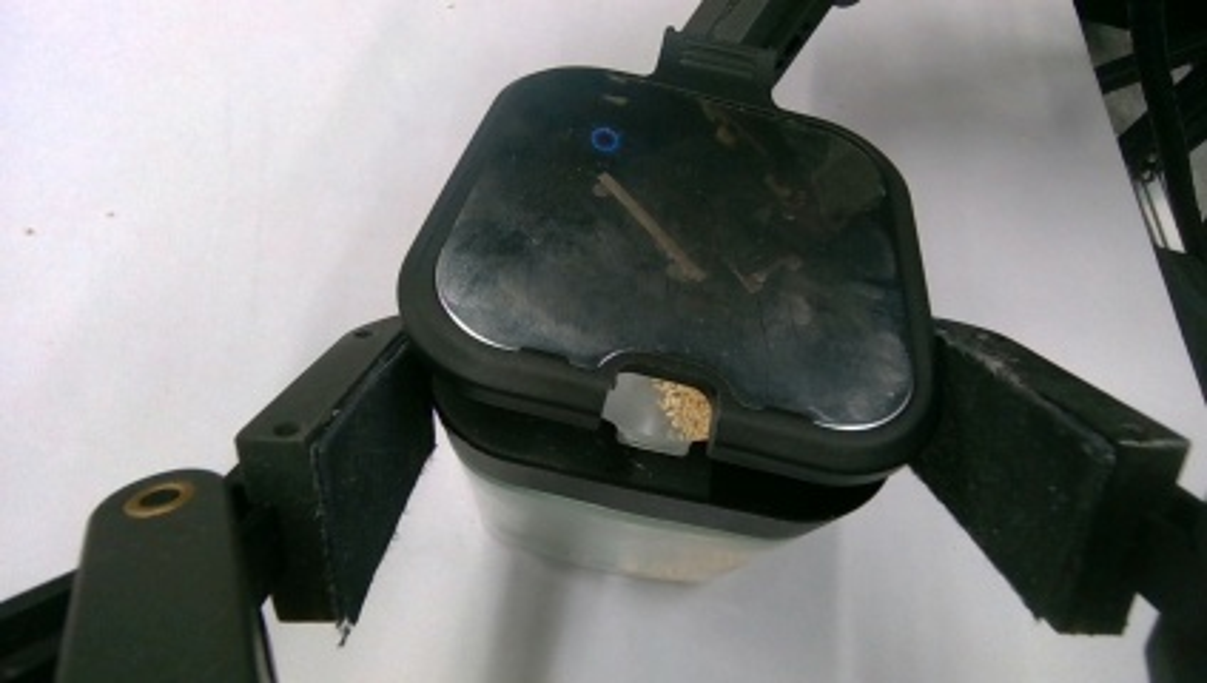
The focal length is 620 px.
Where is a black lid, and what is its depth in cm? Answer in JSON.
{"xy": [667, 237], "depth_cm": 8.6}
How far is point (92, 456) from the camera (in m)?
0.161
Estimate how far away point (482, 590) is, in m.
0.155
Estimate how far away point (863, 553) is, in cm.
16.9
